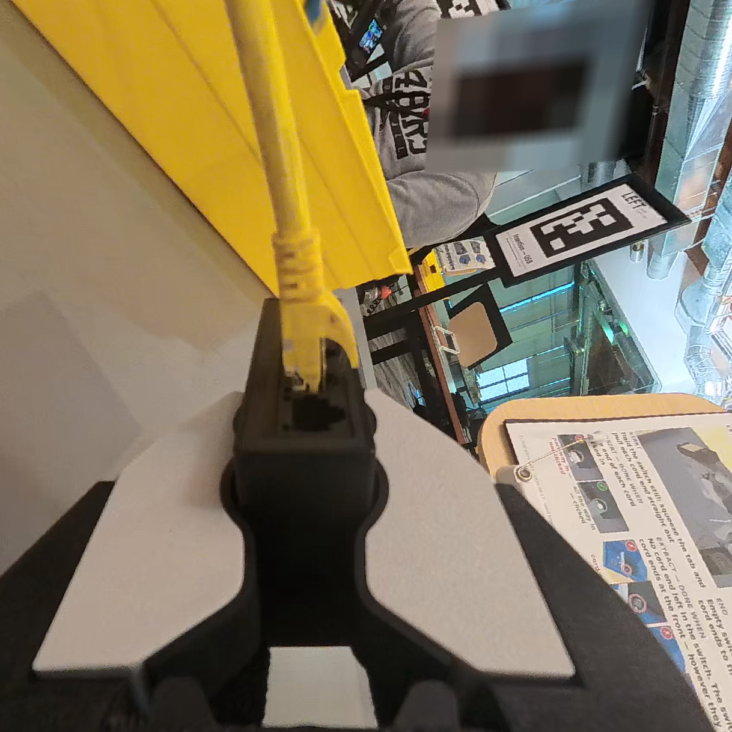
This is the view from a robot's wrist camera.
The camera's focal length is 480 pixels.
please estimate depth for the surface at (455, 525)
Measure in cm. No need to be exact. 8
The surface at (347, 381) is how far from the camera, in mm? 95
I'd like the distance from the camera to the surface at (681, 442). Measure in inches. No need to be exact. 17
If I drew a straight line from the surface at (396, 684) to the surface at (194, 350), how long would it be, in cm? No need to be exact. 20
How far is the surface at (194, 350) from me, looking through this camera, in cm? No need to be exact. 24
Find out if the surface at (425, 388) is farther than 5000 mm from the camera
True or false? False
